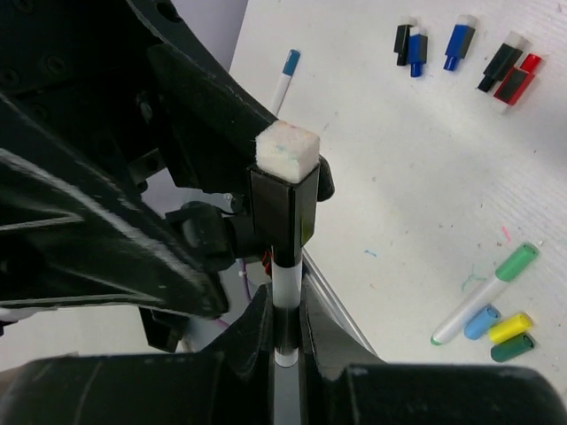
(1) between the spot at (243, 86) and the spot at (470, 227) which is further from camera
Options: the spot at (470, 227) | the spot at (243, 86)
Solution: the spot at (243, 86)
(2) For this image, determine the depth of the spot at (202, 161).
Options: 21.7 cm | 7.6 cm | 12.9 cm
Solution: 12.9 cm
(3) i need the depth for the spot at (455, 314)
Options: 30.5 cm | 66.0 cm
Solution: 30.5 cm
(4) How much distance separates the camera from the spot at (195, 292)?
Options: 7.1 cm | 3.7 cm
Solution: 7.1 cm
(5) whats closer to the camera the spot at (525, 357) or the spot at (80, 94)
Options: the spot at (80, 94) | the spot at (525, 357)
Solution: the spot at (80, 94)
